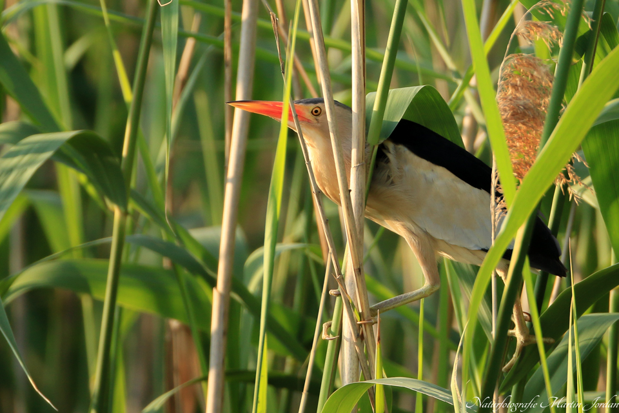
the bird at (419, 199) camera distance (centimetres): 60.9
